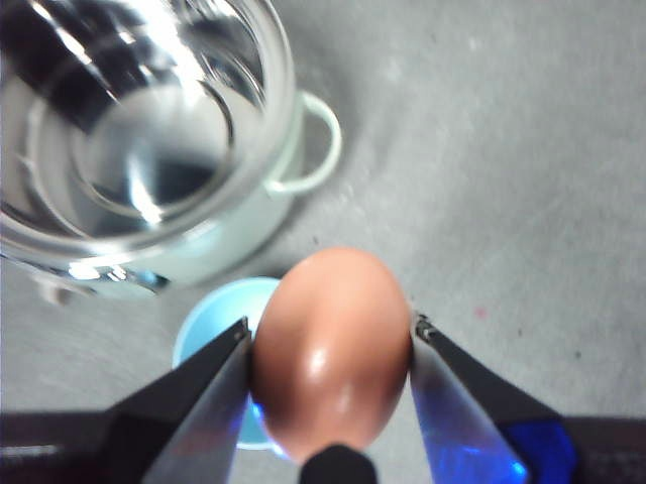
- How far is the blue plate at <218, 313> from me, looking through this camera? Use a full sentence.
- The camera's distance to the blue plate at <218, 313> comes out to 13.5 inches.
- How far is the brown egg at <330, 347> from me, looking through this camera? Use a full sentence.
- The brown egg at <330, 347> is at a depth of 4.2 inches.
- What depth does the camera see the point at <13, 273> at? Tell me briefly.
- The depth of the point at <13, 273> is 15.0 inches.
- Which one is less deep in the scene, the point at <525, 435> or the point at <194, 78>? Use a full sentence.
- Between the point at <194, 78> and the point at <525, 435>, the nearer to the camera turns out to be the point at <525, 435>.
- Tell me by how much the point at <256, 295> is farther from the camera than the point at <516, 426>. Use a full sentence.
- The point at <256, 295> sits deeper in the scene than the point at <516, 426>, by 10.8 inches.
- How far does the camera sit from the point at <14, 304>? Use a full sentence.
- The point at <14, 304> lies at roughly 14.9 inches from the camera.
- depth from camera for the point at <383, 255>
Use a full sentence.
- The camera sees the point at <383, 255> at a depth of 15.7 inches.
